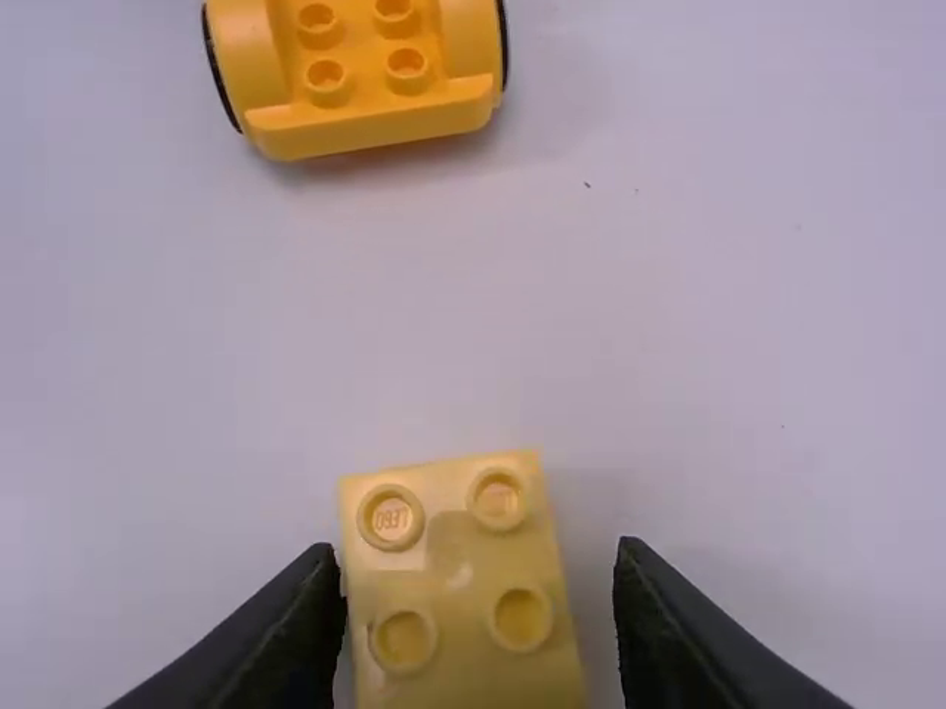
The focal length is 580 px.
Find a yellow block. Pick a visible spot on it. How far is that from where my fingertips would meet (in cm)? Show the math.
Where the fingertips would meet: at (479, 573), depth ≈ 9.5 cm
Yellow block: at (458, 601), depth ≈ 8.5 cm
Ahead = object depth - fingertip depth = 8.5 - 9.5 = -1.0 cm
Right of the fingertips ≈ -0.3 cm
Down from the fingertips ≈ 0.1 cm
Distance = sqrt(ahead^2 + right^2 + down^2) = sqrt((-1.0)^2 + (-0.3)^2 + 0.1^2) = 1.0 cm
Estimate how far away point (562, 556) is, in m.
0.104
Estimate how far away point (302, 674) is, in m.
0.078
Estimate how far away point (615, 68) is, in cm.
14.6
